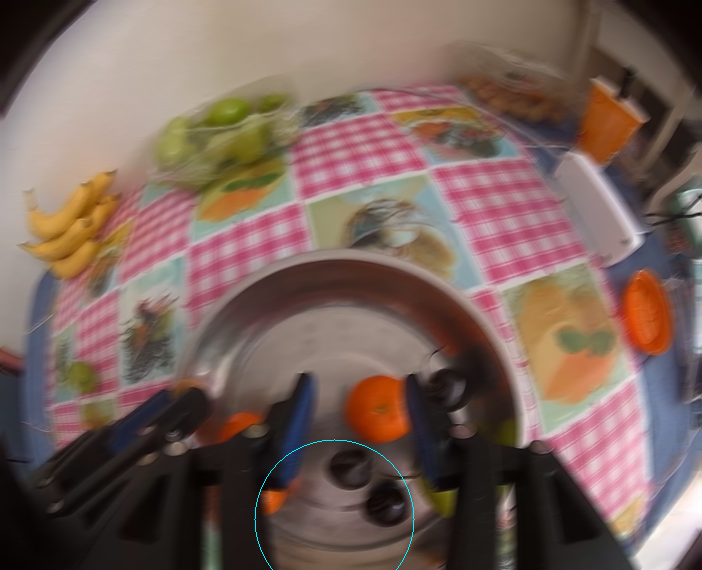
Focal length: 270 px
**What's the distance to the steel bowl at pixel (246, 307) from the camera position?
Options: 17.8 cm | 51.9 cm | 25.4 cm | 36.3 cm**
17.8 cm

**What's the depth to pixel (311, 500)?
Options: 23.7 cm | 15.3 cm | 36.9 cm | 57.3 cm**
15.3 cm

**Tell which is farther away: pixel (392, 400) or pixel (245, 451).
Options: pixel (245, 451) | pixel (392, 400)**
pixel (392, 400)

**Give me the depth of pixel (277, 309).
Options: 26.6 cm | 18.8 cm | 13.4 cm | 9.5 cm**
18.8 cm

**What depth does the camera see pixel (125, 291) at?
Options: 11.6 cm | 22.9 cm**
22.9 cm

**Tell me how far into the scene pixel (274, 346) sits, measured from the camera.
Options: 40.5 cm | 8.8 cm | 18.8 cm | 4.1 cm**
18.8 cm

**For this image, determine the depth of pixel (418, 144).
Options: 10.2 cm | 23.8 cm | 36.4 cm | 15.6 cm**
23.8 cm

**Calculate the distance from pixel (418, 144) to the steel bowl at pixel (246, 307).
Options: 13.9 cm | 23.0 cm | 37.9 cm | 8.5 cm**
23.0 cm

